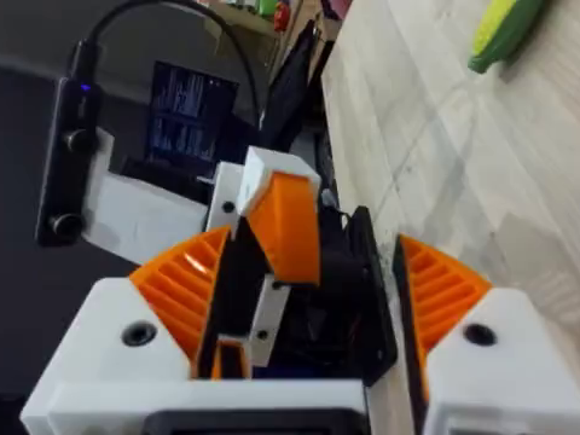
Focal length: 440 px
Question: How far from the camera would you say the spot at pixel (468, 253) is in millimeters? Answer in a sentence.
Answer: The spot at pixel (468, 253) lies at roughly 340 mm from the camera.

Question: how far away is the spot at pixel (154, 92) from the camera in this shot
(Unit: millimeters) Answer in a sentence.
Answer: The image puts the spot at pixel (154, 92) at a depth of 2078 mm.

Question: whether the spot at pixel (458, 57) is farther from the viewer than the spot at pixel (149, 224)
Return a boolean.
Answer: True

